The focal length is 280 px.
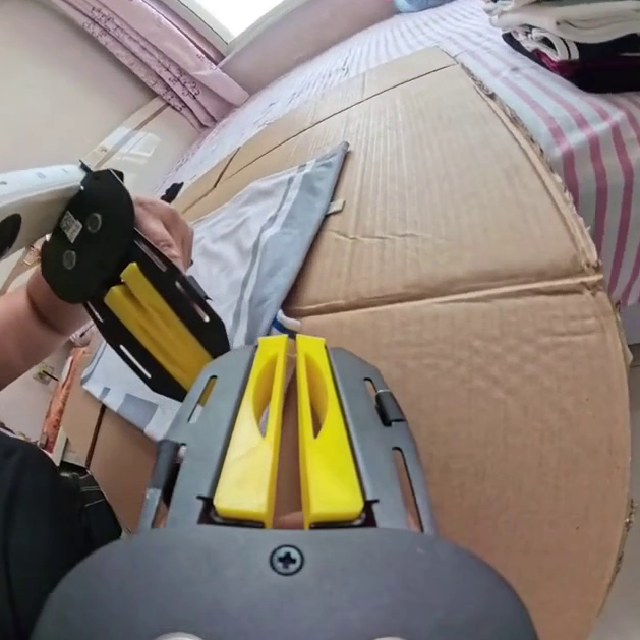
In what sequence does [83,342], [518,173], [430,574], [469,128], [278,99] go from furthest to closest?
[278,99]
[83,342]
[469,128]
[518,173]
[430,574]

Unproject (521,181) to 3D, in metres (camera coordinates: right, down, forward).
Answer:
(0.218, -0.149, 0.245)

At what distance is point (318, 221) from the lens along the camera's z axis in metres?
0.396

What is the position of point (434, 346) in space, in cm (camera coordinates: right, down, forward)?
(9.5, 2.1, 22.5)

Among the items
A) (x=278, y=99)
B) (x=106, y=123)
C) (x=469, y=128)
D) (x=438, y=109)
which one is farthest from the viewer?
(x=106, y=123)

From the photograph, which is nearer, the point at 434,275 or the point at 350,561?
the point at 350,561

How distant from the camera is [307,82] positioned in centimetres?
140.0

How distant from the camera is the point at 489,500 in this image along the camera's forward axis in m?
0.150

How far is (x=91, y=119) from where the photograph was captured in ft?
6.062

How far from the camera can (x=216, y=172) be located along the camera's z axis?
1109 millimetres

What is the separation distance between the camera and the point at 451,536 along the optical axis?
0.150 metres

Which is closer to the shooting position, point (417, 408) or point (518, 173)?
point (417, 408)

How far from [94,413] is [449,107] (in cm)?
108.1

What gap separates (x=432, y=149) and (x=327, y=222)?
7.52 inches

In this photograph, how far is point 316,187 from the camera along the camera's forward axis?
45.1 centimetres

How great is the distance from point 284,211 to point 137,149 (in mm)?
2889

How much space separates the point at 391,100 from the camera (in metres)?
0.527

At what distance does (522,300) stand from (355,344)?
153 millimetres

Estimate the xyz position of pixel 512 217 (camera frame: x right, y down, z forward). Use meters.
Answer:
(0.187, -0.100, 0.234)

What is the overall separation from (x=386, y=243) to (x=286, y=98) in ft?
5.685

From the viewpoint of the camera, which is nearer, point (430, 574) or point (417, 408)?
point (430, 574)

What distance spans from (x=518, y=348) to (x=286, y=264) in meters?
0.285

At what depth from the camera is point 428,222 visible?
291 mm
